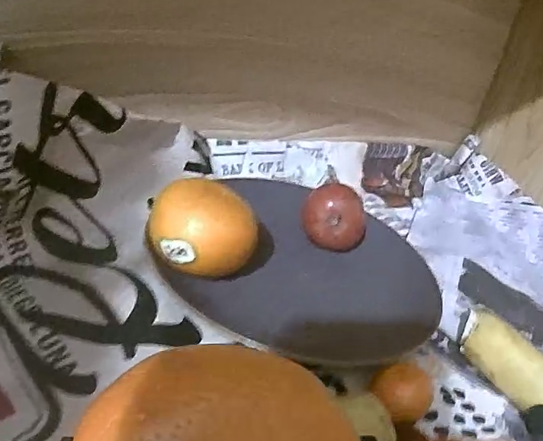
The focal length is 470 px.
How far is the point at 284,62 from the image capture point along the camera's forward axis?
394 millimetres

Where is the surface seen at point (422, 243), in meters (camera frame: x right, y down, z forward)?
(0.133, 0.016, 0.401)

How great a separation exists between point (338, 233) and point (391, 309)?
6.4 cm

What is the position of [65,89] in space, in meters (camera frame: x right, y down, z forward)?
(-0.111, -0.078, 0.239)

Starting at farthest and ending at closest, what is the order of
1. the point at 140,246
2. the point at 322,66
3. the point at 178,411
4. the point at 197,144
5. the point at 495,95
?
the point at 495,95 → the point at 322,66 → the point at 197,144 → the point at 140,246 → the point at 178,411

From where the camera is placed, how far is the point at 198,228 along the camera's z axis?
244mm

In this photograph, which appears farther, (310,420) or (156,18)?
(156,18)

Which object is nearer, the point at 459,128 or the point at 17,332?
the point at 17,332

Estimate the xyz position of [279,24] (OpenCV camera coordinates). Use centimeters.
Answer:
(1.0, -16.6, 37.1)

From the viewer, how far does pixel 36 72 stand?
0.994 feet

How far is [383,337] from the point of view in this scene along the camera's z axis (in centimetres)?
26.3

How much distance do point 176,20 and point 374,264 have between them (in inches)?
9.23

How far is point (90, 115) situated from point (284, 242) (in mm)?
157

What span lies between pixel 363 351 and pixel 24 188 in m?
0.210

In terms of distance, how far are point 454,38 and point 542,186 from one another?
179 mm

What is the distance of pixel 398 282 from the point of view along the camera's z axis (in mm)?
316

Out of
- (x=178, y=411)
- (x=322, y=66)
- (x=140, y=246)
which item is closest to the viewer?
(x=178, y=411)

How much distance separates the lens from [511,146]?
48.6 cm

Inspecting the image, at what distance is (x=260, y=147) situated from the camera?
0.422 meters

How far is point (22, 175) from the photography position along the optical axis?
0.770 ft

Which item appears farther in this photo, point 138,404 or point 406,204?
point 406,204

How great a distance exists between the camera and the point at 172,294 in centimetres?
23.4

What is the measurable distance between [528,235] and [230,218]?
1.218ft
